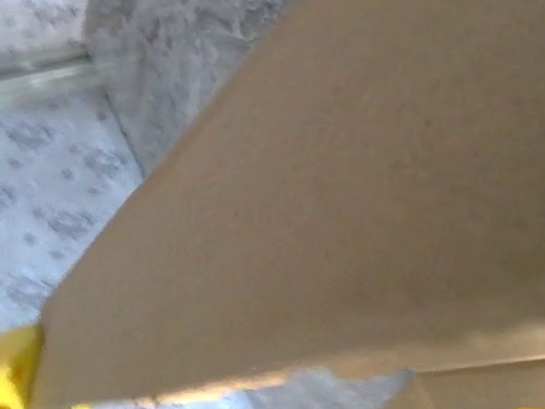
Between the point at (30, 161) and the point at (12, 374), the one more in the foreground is the point at (12, 374).
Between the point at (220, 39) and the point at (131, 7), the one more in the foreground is the point at (220, 39).
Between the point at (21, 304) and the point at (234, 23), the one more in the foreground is the point at (234, 23).
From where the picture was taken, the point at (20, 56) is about 0.668 m away.
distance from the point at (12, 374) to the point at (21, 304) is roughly 0.466 m
